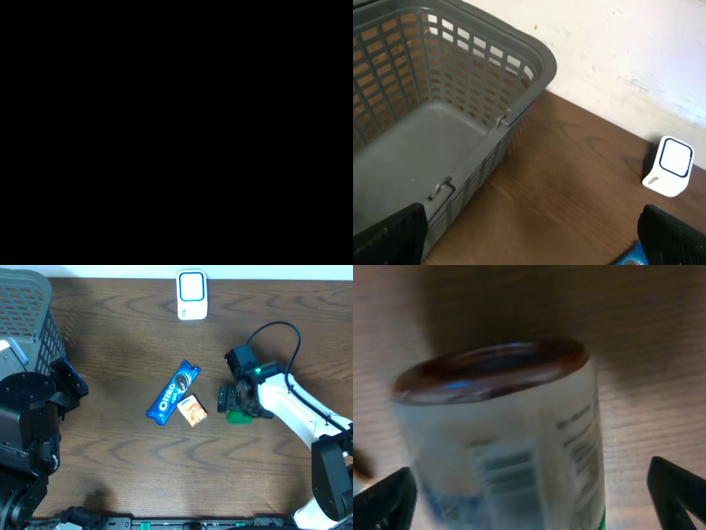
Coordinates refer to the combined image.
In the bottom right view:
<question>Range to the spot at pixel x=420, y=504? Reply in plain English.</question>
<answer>Its depth is about 14 cm.</answer>
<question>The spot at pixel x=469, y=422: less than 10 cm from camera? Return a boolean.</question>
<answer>True</answer>
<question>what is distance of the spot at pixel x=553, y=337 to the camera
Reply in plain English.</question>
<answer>11 cm.</answer>
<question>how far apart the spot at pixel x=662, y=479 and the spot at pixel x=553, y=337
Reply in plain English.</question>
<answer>Around 7 cm, point to point.</answer>
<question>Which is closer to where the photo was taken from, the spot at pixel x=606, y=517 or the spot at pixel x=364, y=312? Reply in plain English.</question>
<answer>The spot at pixel x=364, y=312, I think.</answer>
